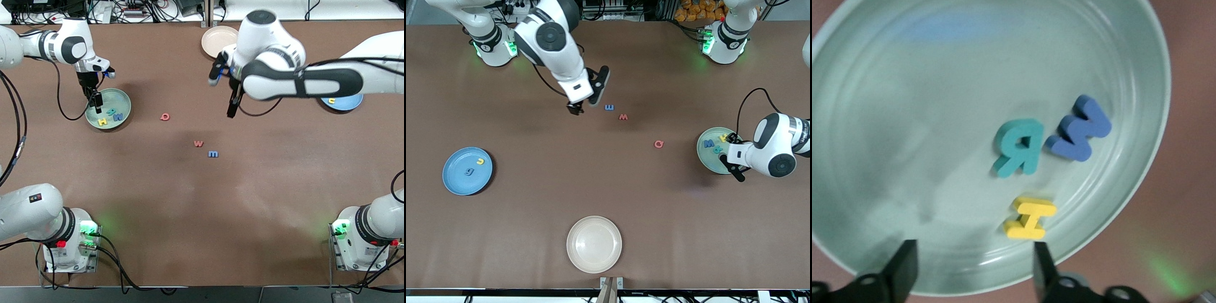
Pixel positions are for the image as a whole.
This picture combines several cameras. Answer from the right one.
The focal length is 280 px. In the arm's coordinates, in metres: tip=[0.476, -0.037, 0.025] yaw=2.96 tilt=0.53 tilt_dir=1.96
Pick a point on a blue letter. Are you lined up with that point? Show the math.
Blue letter: pixel (1079, 129)
Where the gripper would land: (964, 228)
Offset right in the picture: about 0.072 m
Offset up in the picture: about 0.065 m
Picture right, in the arm's axes = (cos(yaw), sin(yaw)) = (cos(2.96), sin(2.96)) = (-0.984, 0.181)
Picture up, in the arm's axes = (-sin(yaw), cos(yaw)) = (-0.181, -0.984)
Move = offset right * picture right + offset up * picture up = 0.072 * (-0.984, 0.181) + 0.065 * (-0.181, -0.984) = (-0.083, -0.051) m
Goal = tip + move = (0.476, -0.037) + (-0.083, -0.051) = (0.393, -0.088) m
Distance to move = sqrt((-0.083)^2 + (-0.051)^2) = 0.097 m
Lined up (within 0.02 m)? 0.097 >= 0.02, so no
